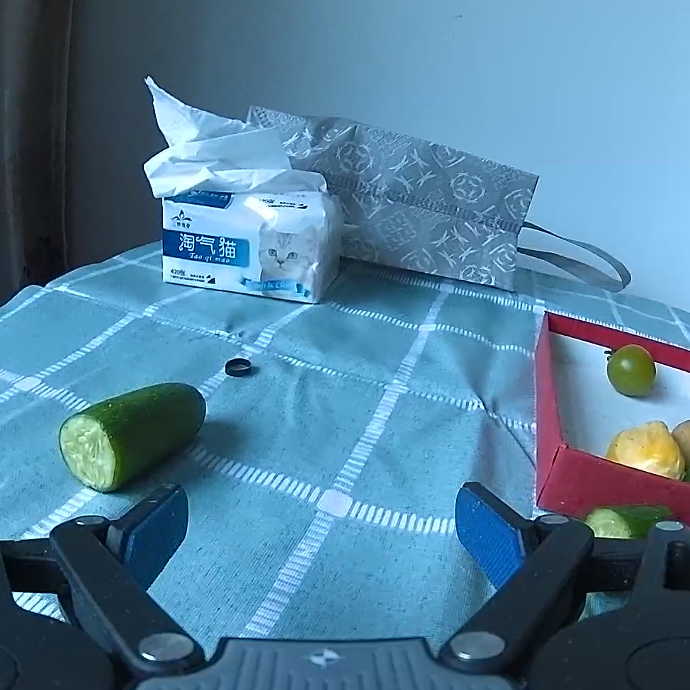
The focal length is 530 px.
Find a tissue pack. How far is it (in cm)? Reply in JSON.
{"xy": [275, 245], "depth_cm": 38.7}
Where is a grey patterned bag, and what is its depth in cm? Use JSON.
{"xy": [425, 207], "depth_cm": 49.2}
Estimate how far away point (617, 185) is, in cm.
66.7
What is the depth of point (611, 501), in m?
0.203
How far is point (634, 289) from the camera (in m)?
0.713
